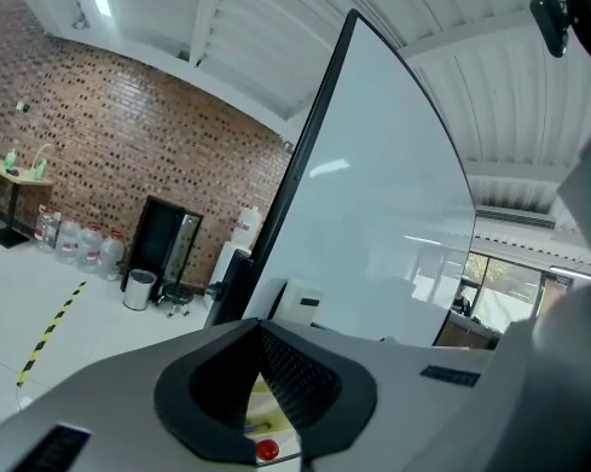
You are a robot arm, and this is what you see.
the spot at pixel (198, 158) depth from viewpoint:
1.9 m
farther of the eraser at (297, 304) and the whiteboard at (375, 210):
the whiteboard
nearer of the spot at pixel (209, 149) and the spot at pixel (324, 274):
the spot at pixel (324, 274)
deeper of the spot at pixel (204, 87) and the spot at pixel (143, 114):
the spot at pixel (204, 87)
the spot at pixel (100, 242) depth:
1.3 m
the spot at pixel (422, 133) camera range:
0.4 m
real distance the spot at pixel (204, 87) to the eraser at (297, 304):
2.6 m
